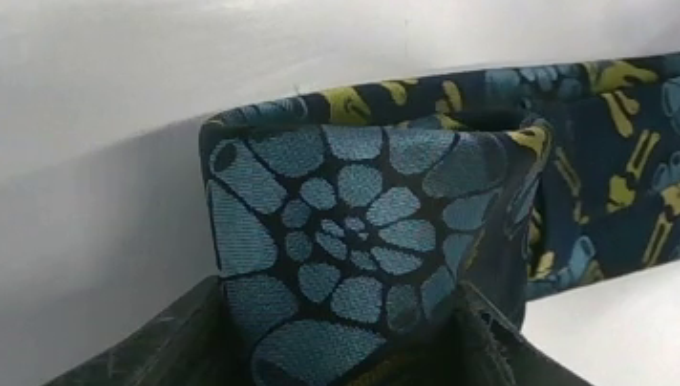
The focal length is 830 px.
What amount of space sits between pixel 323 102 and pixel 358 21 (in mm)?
36

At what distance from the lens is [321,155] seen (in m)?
0.110

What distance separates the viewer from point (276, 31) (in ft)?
0.601

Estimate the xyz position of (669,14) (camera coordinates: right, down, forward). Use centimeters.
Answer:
(10.7, -5.8, 26.5)

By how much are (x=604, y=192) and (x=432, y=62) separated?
6.5 centimetres

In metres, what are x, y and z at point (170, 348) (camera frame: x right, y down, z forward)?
(-0.021, 0.020, 0.106)

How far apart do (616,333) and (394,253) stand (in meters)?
0.170

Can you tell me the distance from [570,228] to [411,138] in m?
0.124

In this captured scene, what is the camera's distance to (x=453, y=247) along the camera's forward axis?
11.6 centimetres

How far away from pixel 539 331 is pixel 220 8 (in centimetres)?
13.1

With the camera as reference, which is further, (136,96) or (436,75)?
(436,75)

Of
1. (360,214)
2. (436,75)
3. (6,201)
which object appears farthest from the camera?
(436,75)

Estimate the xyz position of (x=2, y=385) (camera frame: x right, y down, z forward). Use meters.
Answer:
(-0.062, 0.035, 0.154)

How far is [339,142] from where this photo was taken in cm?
10.9

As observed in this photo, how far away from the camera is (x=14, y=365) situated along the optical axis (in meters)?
0.155

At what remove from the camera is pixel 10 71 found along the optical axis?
15.2 centimetres

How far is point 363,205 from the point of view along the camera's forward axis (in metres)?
0.111

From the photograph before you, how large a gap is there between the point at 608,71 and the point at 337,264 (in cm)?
15.3

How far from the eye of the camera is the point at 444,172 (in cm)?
11.3

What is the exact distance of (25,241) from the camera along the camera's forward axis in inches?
6.12

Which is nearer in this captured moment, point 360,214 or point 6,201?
point 360,214

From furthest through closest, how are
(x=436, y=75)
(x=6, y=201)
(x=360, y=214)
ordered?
(x=436, y=75)
(x=6, y=201)
(x=360, y=214)

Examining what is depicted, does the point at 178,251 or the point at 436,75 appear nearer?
the point at 178,251
